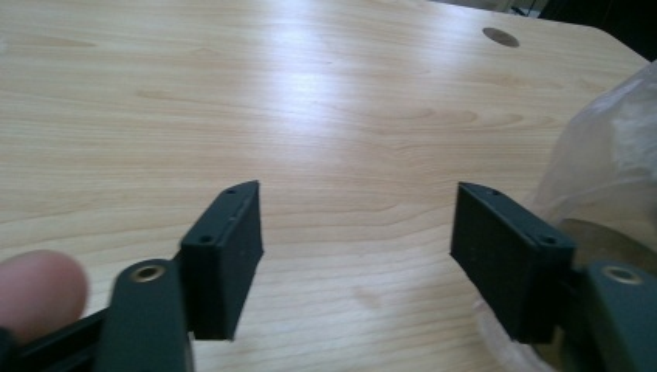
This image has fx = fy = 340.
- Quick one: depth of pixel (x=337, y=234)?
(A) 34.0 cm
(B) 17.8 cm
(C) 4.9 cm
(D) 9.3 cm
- (B) 17.8 cm
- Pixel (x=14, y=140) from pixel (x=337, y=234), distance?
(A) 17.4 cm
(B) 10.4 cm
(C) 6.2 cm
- (A) 17.4 cm
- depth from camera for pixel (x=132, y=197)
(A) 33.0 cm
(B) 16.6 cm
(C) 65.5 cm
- (B) 16.6 cm
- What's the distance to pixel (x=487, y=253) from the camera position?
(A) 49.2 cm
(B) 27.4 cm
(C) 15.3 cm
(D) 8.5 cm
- (D) 8.5 cm
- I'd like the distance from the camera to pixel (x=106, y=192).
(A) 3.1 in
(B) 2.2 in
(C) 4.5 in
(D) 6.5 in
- (D) 6.5 in
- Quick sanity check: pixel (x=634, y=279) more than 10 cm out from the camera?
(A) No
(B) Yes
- (A) No
